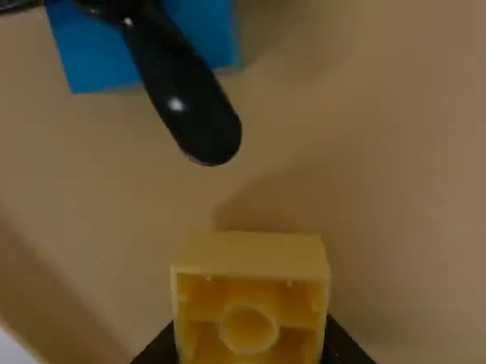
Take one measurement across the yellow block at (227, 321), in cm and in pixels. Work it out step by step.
Real size ≈ 3.3 cm
Edges: (173, 321), (325, 321)
Apparent size = 325 − 173 = 152 px
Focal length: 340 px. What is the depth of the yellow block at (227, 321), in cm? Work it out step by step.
Depth = focal length × real size ÷ apparent size = 340 × 3.3 ÷ 152 = 7.4 cm
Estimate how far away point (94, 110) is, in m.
0.086
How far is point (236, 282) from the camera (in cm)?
7.4
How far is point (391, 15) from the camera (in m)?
0.072
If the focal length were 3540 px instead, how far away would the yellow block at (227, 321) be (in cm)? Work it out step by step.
Depth = focal length × real size ÷ apparent size = 3540 × 3.3 ÷ 152 = 76.9 cm
